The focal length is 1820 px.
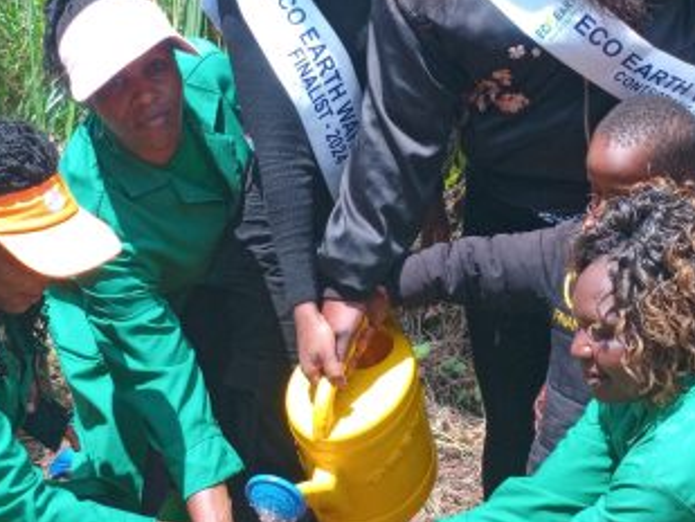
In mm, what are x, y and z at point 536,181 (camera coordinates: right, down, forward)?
(359, -153, 3561)

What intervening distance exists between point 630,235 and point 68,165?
1375mm

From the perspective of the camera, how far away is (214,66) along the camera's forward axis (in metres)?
3.92

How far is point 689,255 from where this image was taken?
283 centimetres

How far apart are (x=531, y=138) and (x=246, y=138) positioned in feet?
2.14

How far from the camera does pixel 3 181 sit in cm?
317

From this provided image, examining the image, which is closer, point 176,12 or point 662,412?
point 662,412

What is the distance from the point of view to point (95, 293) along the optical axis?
144 inches

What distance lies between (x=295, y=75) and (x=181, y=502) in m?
1.06

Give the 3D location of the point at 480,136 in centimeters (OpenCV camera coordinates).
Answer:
(25, -24, 353)

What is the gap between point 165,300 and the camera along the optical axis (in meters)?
3.78

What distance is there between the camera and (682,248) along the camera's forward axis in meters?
2.83

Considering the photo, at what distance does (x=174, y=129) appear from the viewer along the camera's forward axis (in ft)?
12.0

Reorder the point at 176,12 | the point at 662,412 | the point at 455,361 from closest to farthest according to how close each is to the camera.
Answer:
1. the point at 662,412
2. the point at 455,361
3. the point at 176,12

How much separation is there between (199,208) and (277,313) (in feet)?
0.96

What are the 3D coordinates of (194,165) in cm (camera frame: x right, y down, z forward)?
(-31, -20, 375)

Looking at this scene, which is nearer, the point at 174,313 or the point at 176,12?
the point at 174,313

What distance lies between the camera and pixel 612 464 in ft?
10.3

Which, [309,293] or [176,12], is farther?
[176,12]

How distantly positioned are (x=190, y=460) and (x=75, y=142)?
74 centimetres

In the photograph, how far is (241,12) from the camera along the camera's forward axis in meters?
3.71

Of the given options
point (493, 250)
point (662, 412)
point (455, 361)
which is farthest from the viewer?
point (455, 361)

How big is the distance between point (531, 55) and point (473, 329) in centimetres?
64
